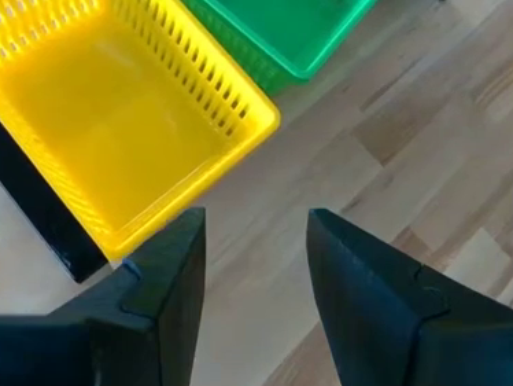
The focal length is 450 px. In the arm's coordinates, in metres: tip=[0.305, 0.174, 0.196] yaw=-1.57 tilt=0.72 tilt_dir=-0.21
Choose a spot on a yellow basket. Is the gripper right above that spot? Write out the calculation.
Yellow basket: at (96, 107)
Spot straight below the gripper: (184, 284)
Error right in the image ~ -0.063 m
Error up in the image ~ 0.100 m
Image right, in the arm's axes = (cos(yaw), sin(yaw)) = (cos(-1.57), sin(-1.57)) = (0.001, -1.000)
Image up, in the arm's axes = (-sin(yaw), cos(yaw)) = (1.000, 0.001)
Move = error right * image right + error up * image up = -0.063 * (0.001, -1.000) + 0.100 * (1.000, 0.001) = (0.100, 0.063) m
Target = tip + move = (0.305, 0.174) + (0.100, 0.063) = (0.405, 0.237) m
Length of the move = sqrt(0.100**2 + 0.063**2) = 0.118 m
Lined up (within 0.02 m)? 0.118 >= 0.02, so no
